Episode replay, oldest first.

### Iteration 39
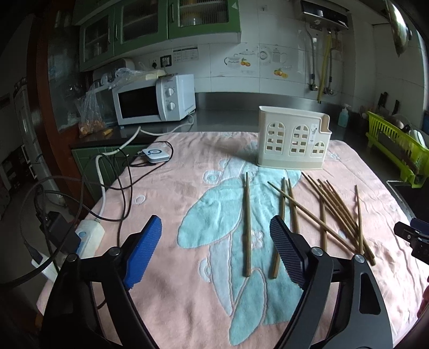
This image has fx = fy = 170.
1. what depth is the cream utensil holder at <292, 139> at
35.6 centimeters.
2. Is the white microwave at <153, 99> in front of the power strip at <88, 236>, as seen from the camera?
Nope.
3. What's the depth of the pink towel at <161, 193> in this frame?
33.5 centimeters.

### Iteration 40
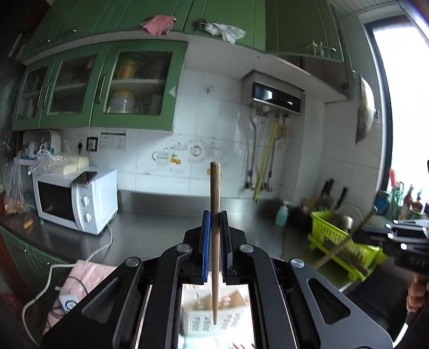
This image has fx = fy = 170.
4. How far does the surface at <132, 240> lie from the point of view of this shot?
61.3 centimeters.
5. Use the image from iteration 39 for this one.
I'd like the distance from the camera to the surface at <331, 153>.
46.5 centimeters.

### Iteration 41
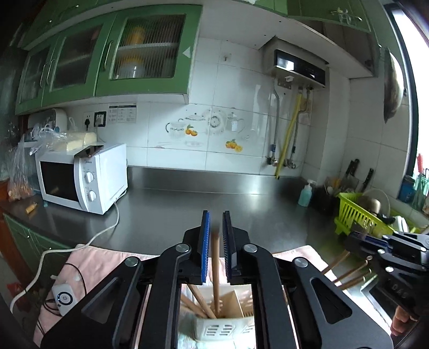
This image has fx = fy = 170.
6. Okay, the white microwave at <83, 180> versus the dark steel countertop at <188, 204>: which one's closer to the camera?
The white microwave.
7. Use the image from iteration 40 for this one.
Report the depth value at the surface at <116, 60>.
48.5 centimeters.
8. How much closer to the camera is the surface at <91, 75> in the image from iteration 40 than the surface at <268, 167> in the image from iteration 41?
52.3 centimeters.

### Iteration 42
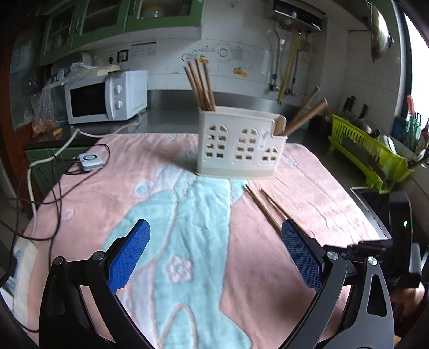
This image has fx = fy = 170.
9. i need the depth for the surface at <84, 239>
18.4 centimeters.
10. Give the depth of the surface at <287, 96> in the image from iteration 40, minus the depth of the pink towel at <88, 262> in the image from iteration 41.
53.2 centimeters.
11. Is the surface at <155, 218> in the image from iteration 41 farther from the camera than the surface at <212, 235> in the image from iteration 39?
Yep.
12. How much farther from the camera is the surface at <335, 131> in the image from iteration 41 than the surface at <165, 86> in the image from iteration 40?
24.2 centimeters.
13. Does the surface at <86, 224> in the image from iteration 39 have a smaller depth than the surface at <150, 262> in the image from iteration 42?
Nope.
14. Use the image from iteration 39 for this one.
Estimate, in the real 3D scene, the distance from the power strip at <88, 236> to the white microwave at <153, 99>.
75.9 centimeters.
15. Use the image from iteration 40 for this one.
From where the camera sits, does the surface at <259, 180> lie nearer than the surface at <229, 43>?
Nope.
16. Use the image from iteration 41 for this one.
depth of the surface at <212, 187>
94.8 centimeters.
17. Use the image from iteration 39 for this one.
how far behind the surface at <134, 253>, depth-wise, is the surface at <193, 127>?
66.4 centimeters.
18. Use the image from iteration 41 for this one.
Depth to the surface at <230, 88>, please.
81.7 centimeters.
